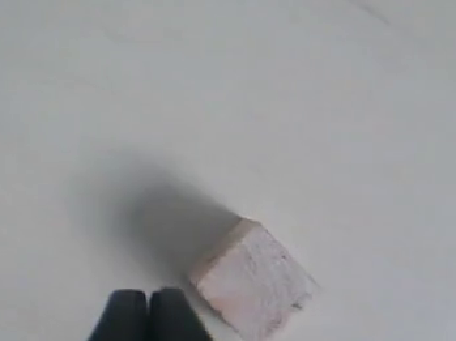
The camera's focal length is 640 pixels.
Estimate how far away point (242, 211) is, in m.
0.308
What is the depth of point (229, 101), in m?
0.309
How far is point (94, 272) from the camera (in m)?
0.307
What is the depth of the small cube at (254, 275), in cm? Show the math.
Real size ≈ 3.9 cm
Edges: (217, 313), (284, 247)
Size in the image = sqrt((284 - 217)^2 + (313 - 247)^2) = 94 px
Distance = focal length * real size / size in the image = 640 * 3.9 / 94 = 26.6 cm
